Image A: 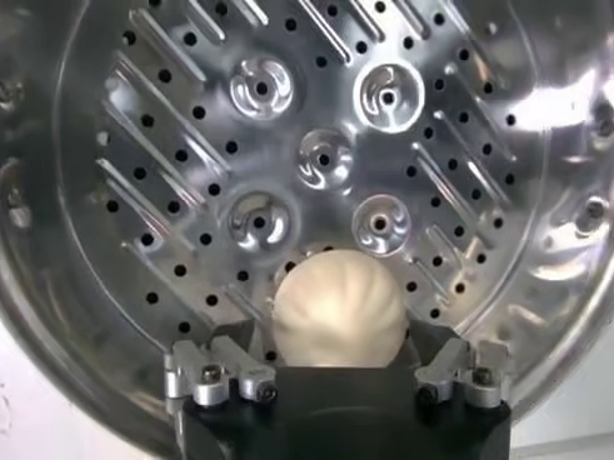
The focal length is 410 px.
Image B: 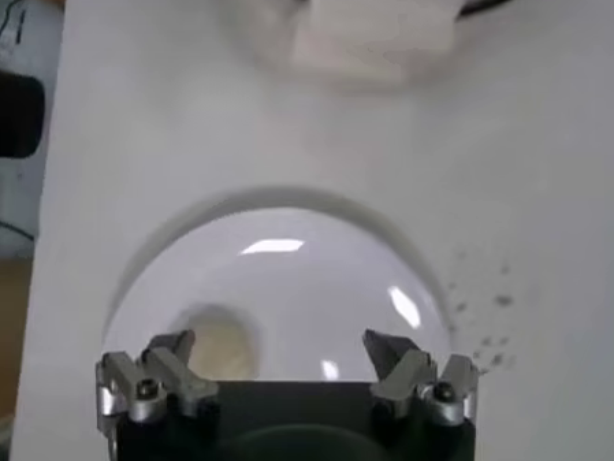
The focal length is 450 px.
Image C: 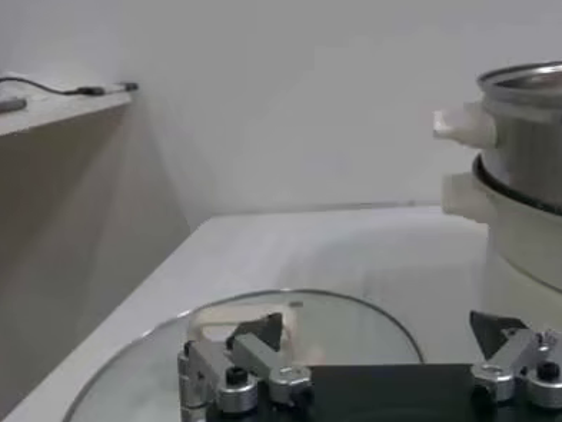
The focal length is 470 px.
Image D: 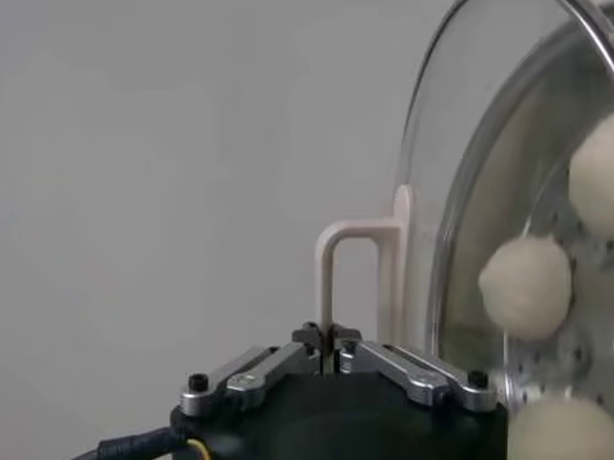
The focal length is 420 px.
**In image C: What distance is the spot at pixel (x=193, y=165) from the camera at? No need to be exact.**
31 inches.

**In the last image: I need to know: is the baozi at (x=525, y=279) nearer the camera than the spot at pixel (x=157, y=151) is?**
Yep.

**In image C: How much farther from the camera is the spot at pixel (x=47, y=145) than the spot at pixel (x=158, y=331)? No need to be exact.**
13 inches.

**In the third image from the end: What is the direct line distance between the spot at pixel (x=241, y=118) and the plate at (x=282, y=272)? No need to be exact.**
6 inches.

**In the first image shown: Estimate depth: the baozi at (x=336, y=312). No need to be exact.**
9 inches.

